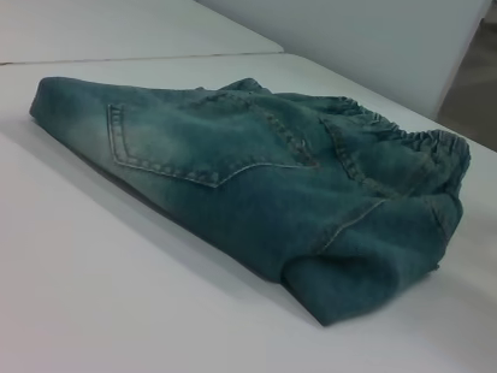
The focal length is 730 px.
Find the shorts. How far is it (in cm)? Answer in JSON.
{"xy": [266, 181], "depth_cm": 42.7}
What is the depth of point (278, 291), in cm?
40.7
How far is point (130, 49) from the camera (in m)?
0.74
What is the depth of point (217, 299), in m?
0.38
